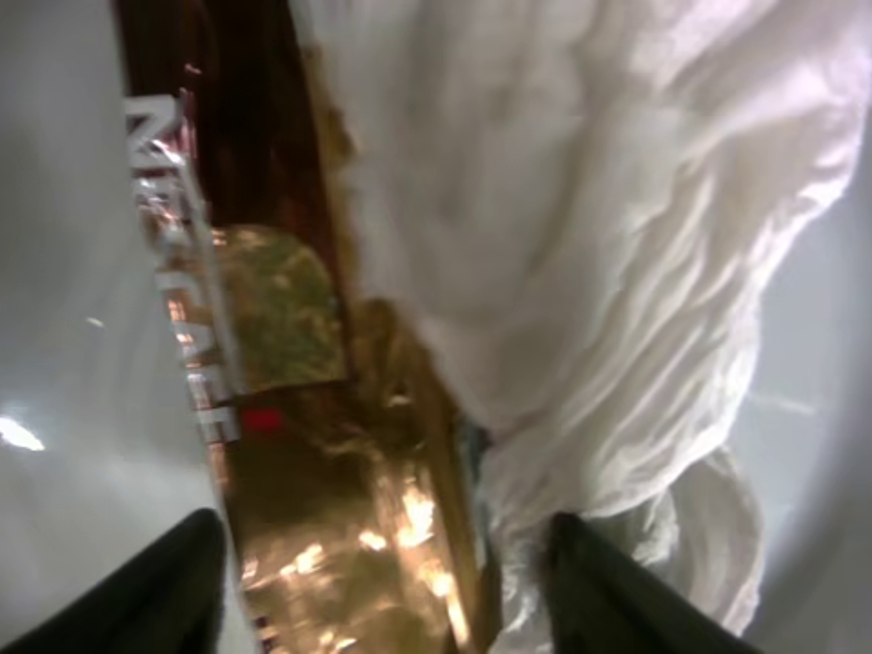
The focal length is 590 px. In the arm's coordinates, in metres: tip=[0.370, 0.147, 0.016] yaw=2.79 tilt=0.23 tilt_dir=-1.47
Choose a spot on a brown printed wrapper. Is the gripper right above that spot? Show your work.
Brown printed wrapper: pixel (324, 409)
Where the gripper would land: (380, 541)
Error right in the image ≈ -0.007 m
Error up in the image ≈ 0.025 m
Image right, in the arm's axes = (cos(yaw), sin(yaw)) = (cos(2.79), sin(2.79)) = (-0.939, 0.344)
Image up, in the arm's axes = (-sin(yaw), cos(yaw)) = (-0.344, -0.939)
Move = error right × image right + error up × image up = -0.007 × (-0.939, 0.344) + 0.025 × (-0.344, -0.939) = (-0.002, -0.026) m
Target = tip + move = (0.370, 0.147) + (-0.002, -0.026) = (0.368, 0.121) m
Length of the move = √((-0.002)² + (-0.026)²) = 0.026 m
Lined up (within 0.02 m)? 0.026 ≥ 0.02, so no
